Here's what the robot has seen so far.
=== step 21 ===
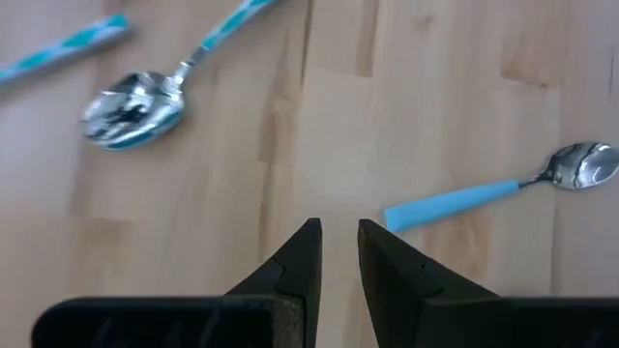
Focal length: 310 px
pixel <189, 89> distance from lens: 20 centimetres.
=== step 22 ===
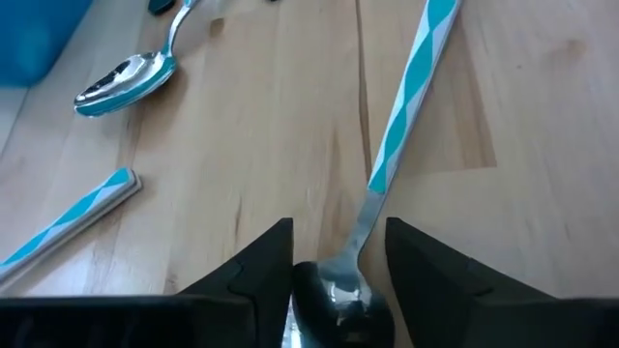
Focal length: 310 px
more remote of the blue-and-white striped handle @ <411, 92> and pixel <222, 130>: Pixel <222, 130>.
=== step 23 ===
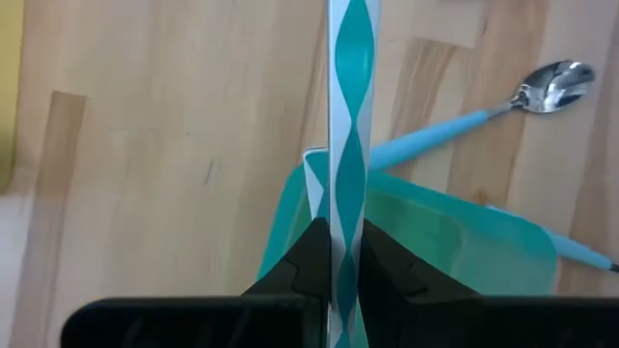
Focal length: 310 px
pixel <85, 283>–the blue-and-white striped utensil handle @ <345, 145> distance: 21 centimetres.
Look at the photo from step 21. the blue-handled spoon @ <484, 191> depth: 20 centimetres.
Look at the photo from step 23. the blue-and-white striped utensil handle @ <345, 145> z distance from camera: 8 centimetres.
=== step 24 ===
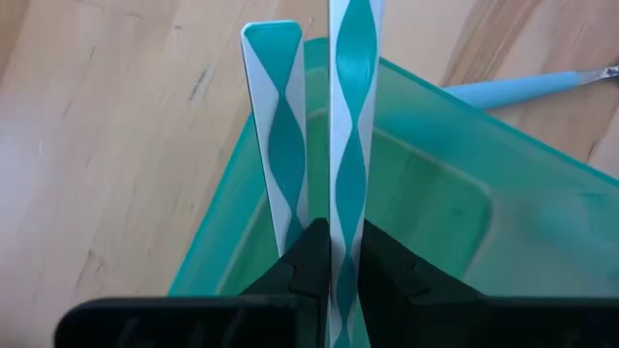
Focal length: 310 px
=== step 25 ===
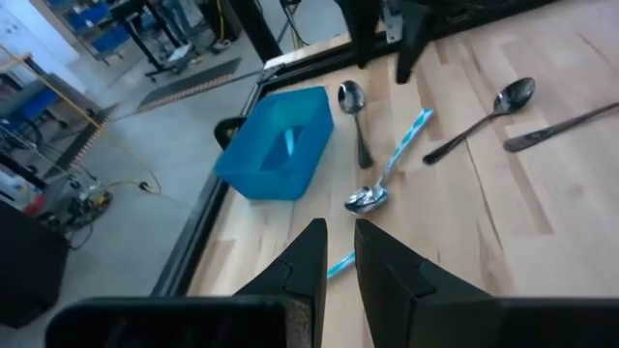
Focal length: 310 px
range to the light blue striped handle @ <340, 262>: 33 centimetres.
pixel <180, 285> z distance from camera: 39 centimetres.
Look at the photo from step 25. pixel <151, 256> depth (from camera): 183 centimetres.
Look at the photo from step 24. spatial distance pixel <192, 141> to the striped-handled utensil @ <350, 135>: 10 centimetres.
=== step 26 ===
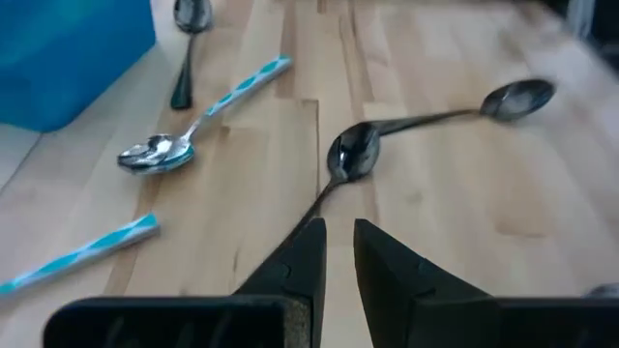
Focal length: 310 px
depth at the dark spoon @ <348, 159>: 24 centimetres.
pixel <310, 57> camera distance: 35 centimetres.
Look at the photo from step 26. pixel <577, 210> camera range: 25 centimetres.
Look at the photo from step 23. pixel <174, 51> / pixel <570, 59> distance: 26 centimetres.
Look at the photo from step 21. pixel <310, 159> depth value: 20 centimetres.
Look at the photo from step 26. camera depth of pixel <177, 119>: 28 centimetres.
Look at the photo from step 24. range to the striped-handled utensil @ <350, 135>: 8 centimetres.
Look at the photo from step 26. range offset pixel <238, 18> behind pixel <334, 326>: 21 centimetres.
